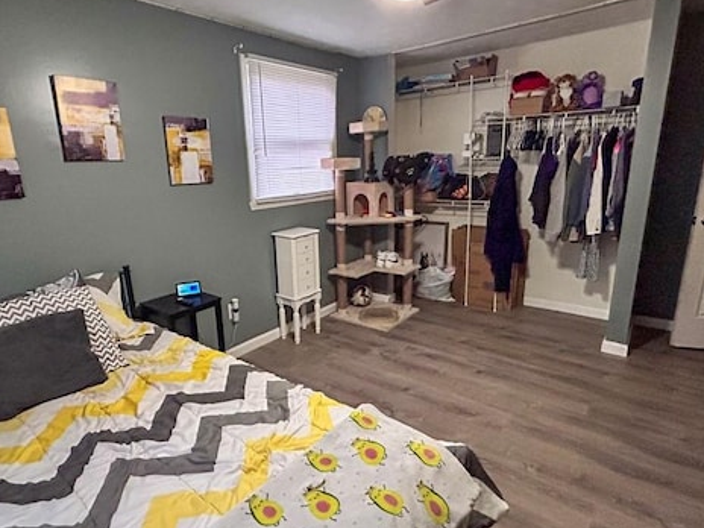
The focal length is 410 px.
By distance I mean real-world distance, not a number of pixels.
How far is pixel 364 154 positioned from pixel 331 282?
4.33 feet

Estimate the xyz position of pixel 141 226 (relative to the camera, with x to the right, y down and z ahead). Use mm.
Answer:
(-1308, -229, 2455)

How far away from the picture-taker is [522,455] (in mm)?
2138

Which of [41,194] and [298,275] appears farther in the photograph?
[298,275]

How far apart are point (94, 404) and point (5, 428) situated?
284mm

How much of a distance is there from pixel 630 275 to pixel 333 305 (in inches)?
94.1

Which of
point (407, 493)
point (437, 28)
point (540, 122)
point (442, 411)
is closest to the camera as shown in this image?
point (407, 493)

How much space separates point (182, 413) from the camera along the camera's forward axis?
1446 millimetres

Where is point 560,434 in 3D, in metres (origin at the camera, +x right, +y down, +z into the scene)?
(1.09, 0.91, 2.29)

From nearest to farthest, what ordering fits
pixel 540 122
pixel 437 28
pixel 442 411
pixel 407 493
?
1. pixel 407 493
2. pixel 442 411
3. pixel 437 28
4. pixel 540 122

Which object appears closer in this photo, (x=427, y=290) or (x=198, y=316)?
(x=198, y=316)

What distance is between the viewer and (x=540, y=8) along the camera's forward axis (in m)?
2.84

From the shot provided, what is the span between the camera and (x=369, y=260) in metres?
4.25

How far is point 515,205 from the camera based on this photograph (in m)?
3.87

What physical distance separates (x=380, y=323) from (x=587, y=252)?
184cm

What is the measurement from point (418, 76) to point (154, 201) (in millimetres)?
3152

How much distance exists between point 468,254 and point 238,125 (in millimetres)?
2480

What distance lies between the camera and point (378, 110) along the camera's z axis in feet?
12.8

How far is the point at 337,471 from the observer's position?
1.13 metres

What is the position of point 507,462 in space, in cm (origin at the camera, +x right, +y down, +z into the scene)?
(75, 97, 209)

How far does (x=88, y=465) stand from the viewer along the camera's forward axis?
3.89 ft

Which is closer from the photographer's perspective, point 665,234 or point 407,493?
point 407,493

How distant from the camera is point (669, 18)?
2650mm
